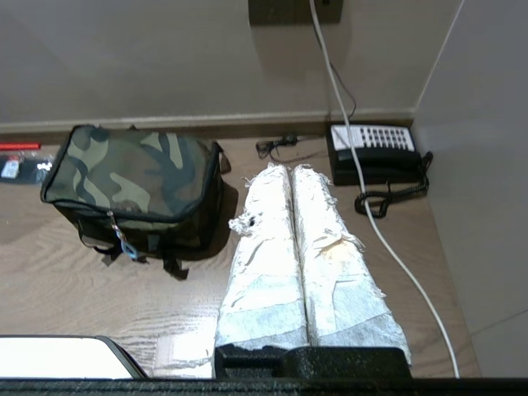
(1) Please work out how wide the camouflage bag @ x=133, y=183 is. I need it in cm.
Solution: 34.6 cm
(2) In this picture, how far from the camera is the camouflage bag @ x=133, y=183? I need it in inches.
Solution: 26.8 in
